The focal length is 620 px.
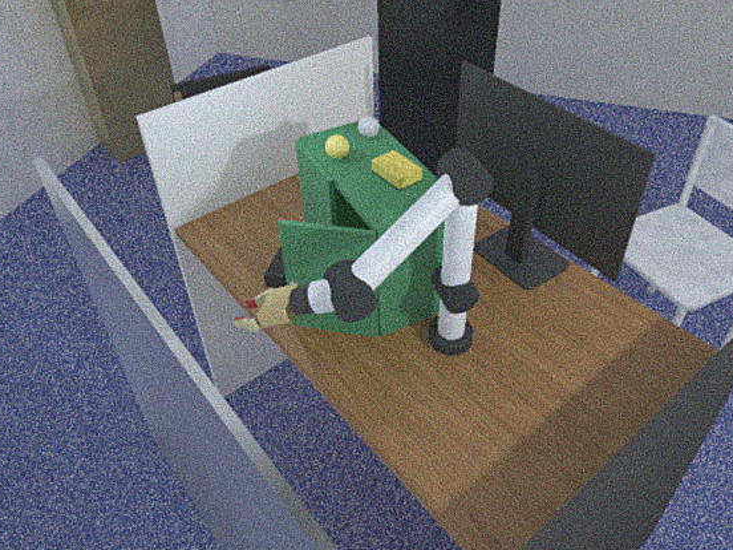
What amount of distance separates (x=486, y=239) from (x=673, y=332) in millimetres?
517

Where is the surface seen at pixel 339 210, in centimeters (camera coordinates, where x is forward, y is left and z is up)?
(175.7, 7.8, 18.4)

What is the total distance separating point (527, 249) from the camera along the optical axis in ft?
5.339

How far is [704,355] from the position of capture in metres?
1.426

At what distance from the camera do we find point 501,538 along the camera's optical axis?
114.3cm

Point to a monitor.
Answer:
(550, 180)

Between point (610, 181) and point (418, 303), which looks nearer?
point (610, 181)

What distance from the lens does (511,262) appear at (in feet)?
5.428

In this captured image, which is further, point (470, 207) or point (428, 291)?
point (428, 291)

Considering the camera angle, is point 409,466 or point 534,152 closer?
point 409,466

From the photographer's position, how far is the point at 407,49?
2.673 meters

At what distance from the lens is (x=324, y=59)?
1832mm

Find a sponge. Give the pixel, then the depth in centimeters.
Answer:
(396, 170), 137.4 centimeters

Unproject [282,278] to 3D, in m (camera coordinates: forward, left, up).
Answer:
(1.588, 0.216, -0.008)

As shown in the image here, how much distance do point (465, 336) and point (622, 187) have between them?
0.471 meters

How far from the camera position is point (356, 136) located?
1556mm

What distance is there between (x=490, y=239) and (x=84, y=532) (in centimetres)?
156.9

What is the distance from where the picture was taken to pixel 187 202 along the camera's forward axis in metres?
1.798

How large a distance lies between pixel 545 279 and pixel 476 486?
60.6 cm
